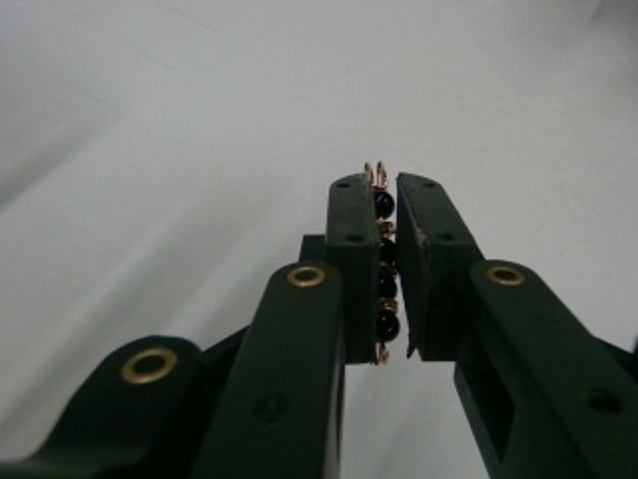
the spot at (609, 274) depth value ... 0.16 m
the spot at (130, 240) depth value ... 0.15 m
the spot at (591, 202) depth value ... 0.17 m
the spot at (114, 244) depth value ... 0.15 m
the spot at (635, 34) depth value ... 0.23 m
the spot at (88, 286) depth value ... 0.14 m
